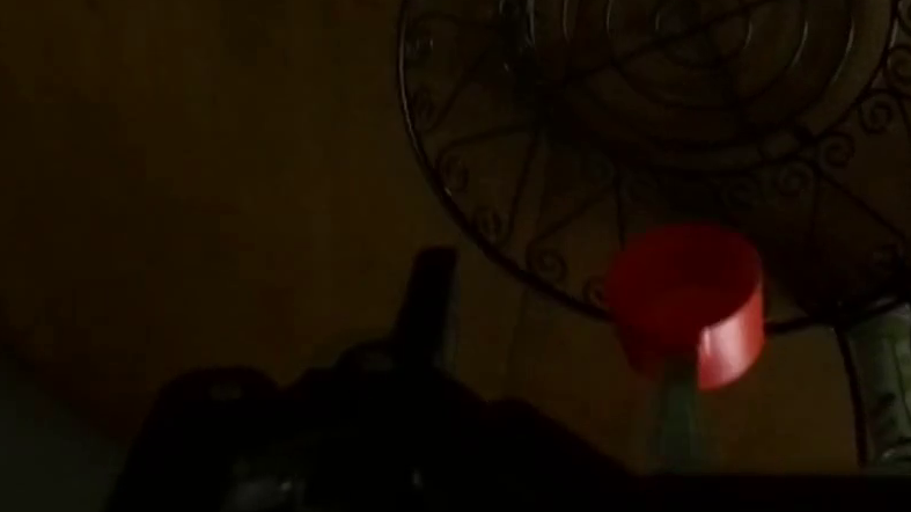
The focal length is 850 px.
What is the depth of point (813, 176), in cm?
53.8
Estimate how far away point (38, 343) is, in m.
0.847
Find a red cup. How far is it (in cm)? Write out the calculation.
Pixel: (683, 283)
Opposite edges: (611, 308), (763, 305)
Span in pixels = sqrt((763 - 611)^2 + (308 - 305)^2) = 152 px
True span: about 5.0 cm
Depth = focal length * true span / span in pixels = 850 * 5.0 / 152 = 28.0 cm
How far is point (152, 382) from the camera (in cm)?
84.4
